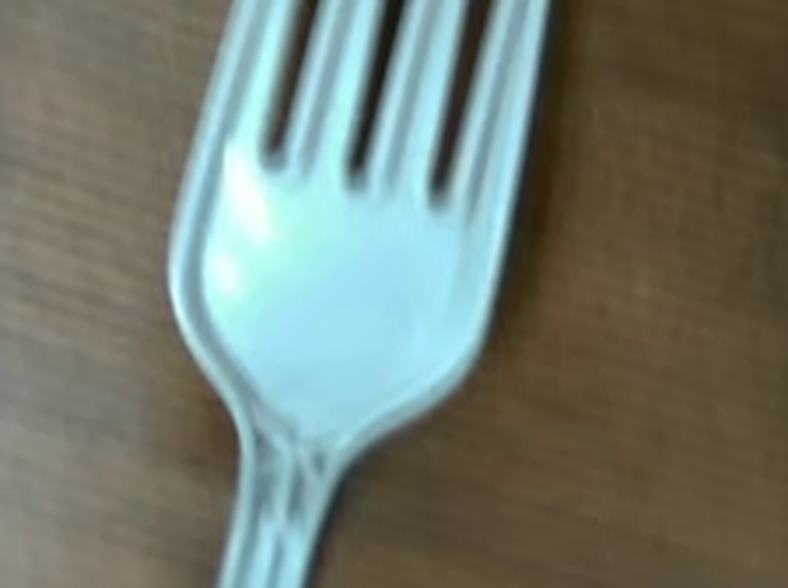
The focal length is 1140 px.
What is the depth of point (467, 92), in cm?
9.6
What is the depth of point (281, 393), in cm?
10.4
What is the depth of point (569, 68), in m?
0.102
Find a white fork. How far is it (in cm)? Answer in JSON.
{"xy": [330, 253], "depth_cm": 9.8}
